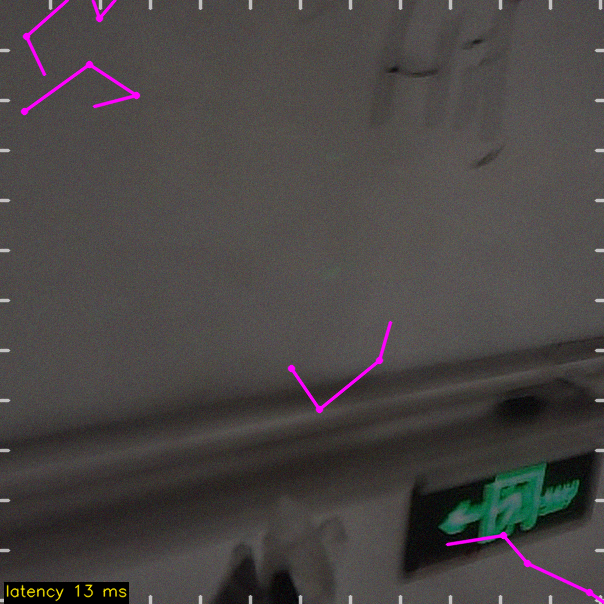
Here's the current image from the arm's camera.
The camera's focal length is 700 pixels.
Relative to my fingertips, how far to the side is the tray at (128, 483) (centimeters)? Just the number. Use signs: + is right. -10.9
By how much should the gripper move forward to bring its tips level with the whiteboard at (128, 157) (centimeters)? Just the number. 28.1
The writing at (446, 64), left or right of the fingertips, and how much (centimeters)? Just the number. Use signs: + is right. +7.8
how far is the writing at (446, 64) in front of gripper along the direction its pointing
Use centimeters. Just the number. 38.0
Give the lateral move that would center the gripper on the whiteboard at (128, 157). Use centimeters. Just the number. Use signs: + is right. -9.4
